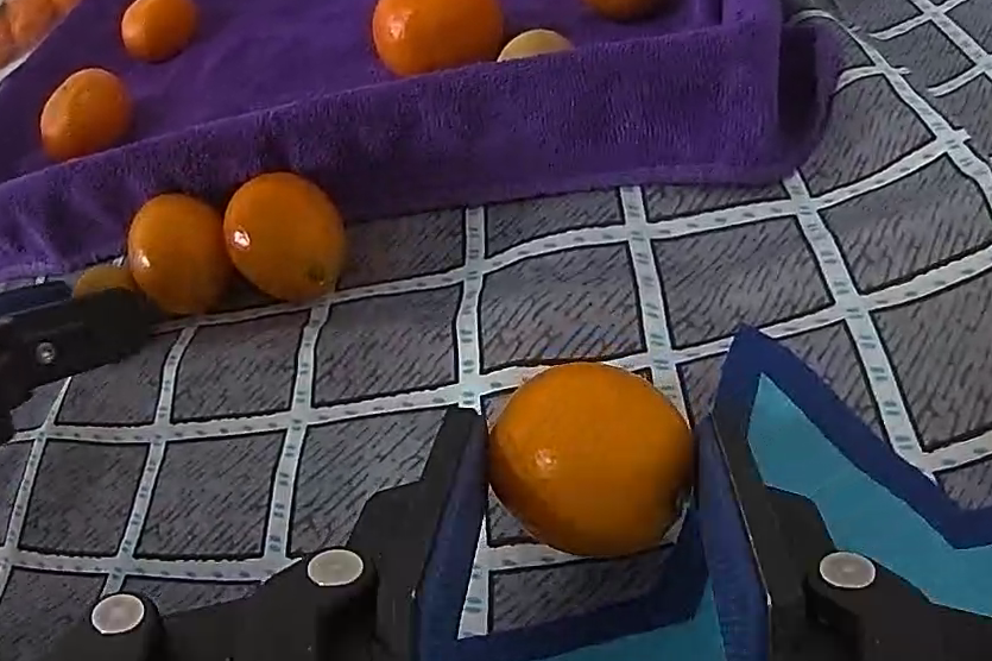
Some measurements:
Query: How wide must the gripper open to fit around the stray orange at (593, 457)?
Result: around 3.0 cm
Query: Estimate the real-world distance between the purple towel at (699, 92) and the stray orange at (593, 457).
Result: around 10.5 cm
